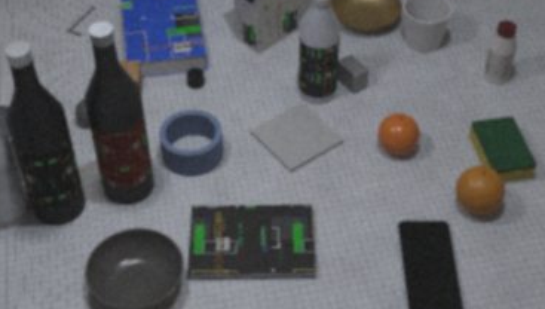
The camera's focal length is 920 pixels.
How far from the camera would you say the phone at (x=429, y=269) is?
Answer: 126 centimetres
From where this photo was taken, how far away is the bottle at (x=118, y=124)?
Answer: 123 centimetres
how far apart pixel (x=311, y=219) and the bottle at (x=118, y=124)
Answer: 30 centimetres
